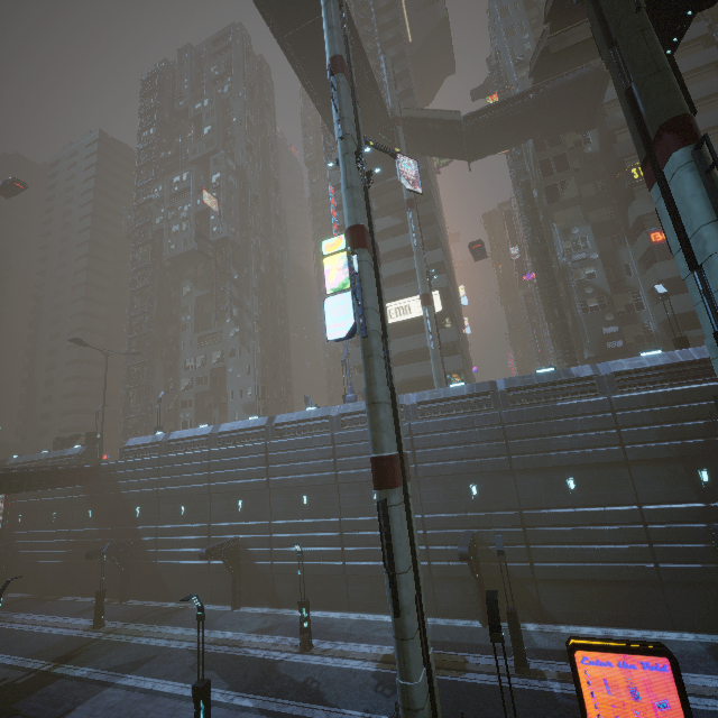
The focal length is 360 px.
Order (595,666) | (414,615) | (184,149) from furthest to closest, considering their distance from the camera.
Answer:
(184,149) > (595,666) > (414,615)

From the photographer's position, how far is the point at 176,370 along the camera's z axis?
54.3m

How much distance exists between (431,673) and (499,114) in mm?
39863

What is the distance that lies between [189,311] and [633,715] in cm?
5952

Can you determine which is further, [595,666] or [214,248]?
[214,248]

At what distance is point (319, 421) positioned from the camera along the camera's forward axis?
28.2 metres

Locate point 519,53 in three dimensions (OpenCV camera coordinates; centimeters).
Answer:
(1759, -3340, 3922)

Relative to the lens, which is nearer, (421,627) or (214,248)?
(421,627)

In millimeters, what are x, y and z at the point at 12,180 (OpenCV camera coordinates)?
(-41967, -21698, 43531)

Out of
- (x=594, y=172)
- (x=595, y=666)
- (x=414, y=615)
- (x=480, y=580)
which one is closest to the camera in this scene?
(x=414, y=615)

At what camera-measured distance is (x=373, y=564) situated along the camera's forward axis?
24.1 meters

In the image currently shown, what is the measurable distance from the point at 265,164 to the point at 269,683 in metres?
69.6

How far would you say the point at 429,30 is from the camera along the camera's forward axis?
50.0m

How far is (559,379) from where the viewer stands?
2244cm

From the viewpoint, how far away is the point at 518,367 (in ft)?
228

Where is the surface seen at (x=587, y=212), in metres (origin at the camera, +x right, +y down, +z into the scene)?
(22.28, -14.29, 35.03)

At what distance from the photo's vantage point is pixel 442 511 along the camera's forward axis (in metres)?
23.3

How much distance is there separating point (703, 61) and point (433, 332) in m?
33.6

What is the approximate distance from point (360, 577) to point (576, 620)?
1272 cm

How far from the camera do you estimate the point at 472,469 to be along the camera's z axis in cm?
2286

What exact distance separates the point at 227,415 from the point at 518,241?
50895mm

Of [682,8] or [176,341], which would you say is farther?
[176,341]

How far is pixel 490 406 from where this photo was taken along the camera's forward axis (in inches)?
935
